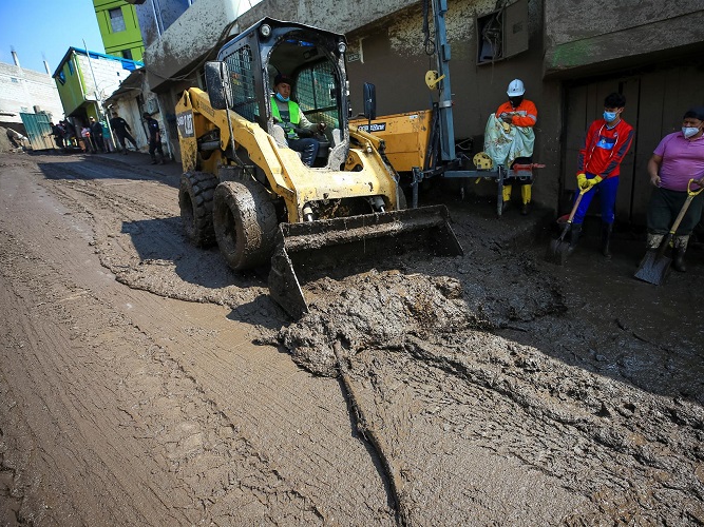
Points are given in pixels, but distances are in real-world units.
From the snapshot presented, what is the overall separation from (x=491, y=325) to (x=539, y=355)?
467 millimetres

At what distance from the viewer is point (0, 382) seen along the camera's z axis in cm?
278

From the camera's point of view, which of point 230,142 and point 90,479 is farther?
point 230,142

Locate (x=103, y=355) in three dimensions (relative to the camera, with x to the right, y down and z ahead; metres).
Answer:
(-1.89, 0.71, 3.02)

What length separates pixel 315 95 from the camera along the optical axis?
5.20 metres

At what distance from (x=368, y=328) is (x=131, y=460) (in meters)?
1.63

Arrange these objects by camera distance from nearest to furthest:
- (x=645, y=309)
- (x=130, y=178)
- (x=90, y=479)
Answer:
(x=90, y=479), (x=645, y=309), (x=130, y=178)

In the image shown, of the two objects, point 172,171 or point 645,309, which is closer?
point 645,309

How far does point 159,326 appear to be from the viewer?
3.45 metres

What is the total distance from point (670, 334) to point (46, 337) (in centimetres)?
512

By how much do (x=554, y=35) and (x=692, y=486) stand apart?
16.1ft

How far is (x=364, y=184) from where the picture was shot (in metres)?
4.04

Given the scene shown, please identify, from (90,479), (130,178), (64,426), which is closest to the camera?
(90,479)

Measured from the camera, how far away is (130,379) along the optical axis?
8.96 ft

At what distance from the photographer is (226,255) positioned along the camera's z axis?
422 centimetres

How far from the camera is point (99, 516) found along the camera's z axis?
71.4 inches

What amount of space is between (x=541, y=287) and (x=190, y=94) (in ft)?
16.2

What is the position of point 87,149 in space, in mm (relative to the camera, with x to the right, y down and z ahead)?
(-13214, -5715, 19790)

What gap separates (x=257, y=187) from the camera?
155 inches

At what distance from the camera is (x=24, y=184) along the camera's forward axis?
8915 mm

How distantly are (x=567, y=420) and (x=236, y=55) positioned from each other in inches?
176

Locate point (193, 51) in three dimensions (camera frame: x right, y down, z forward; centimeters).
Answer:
(-469, -631, 1166)

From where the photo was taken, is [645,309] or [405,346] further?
[645,309]
